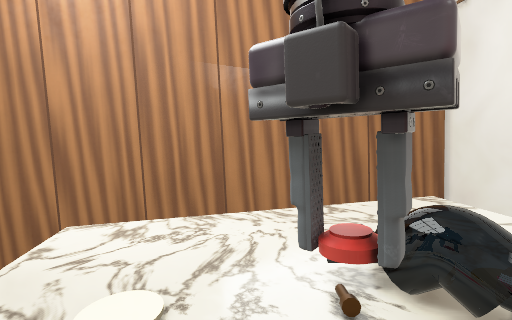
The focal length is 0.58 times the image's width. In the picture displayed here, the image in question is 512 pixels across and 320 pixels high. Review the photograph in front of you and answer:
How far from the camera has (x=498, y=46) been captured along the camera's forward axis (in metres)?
1.386

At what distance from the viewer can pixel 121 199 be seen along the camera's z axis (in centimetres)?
148.6

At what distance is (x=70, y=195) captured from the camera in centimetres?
144.8

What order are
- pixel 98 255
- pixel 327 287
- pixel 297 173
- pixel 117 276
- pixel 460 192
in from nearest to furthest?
pixel 297 173 < pixel 327 287 < pixel 117 276 < pixel 98 255 < pixel 460 192

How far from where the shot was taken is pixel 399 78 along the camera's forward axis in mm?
140

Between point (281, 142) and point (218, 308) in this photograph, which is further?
point (281, 142)

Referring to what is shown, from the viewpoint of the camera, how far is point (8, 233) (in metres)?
1.419

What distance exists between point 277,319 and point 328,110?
23.9 centimetres

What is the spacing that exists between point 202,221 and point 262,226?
0.144 meters

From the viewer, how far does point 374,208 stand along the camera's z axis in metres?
0.717

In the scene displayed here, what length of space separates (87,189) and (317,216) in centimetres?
152.8

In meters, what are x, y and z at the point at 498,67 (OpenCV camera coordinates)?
(1.119, -0.427, 1.391)

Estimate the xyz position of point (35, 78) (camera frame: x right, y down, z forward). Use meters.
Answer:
(-1.013, -0.374, 1.386)

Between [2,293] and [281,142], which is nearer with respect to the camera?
[2,293]

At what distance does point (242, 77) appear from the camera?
153.0 centimetres

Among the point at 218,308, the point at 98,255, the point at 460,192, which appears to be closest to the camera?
the point at 218,308

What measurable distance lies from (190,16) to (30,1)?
705 millimetres

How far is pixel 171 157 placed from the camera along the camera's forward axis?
1507 mm

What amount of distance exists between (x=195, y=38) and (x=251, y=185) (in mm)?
786

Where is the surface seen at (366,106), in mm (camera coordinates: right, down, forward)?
(55, -27, 150)

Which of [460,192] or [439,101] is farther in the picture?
[460,192]

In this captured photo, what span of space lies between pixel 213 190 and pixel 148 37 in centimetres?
80.8

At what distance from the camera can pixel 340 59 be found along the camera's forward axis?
13.4 cm
